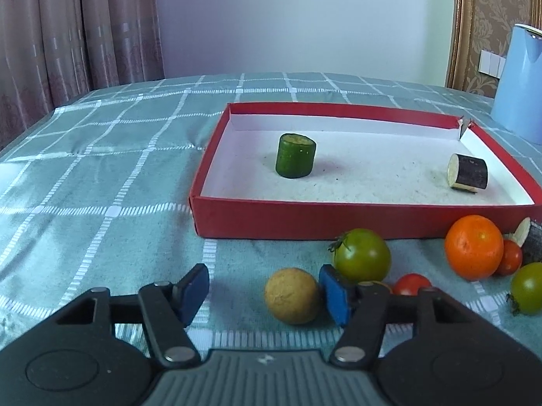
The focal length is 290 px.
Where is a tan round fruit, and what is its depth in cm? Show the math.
Position in the image: (292, 292)
Edges: (264, 301), (319, 291)
Apparent span = √((319 - 264)² + (301 - 291)²) = 56 px
Physical span ≈ 2.7 cm
Distance from the camera = focal length × physical span / apparent span = 290 × 2.7 / 56 = 14.0 cm
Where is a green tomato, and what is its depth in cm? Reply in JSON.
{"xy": [361, 257], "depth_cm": 14.4}
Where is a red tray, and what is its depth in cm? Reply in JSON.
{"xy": [378, 175], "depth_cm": 25.4}
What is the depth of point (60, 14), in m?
0.543
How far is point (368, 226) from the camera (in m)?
0.179
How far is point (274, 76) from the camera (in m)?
0.565
